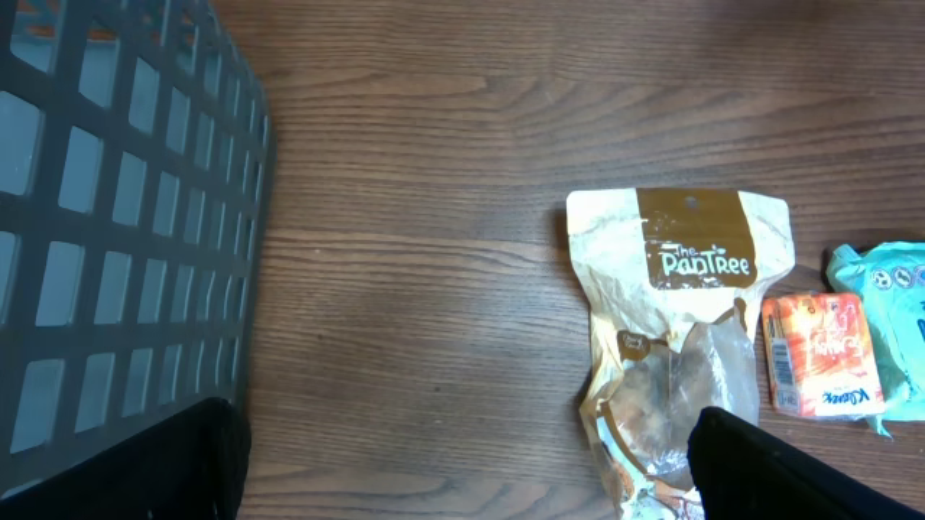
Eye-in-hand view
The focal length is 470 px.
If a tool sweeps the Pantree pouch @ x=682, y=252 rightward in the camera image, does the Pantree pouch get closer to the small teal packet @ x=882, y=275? Yes.
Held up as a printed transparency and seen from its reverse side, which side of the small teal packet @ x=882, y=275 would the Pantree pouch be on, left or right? Right.
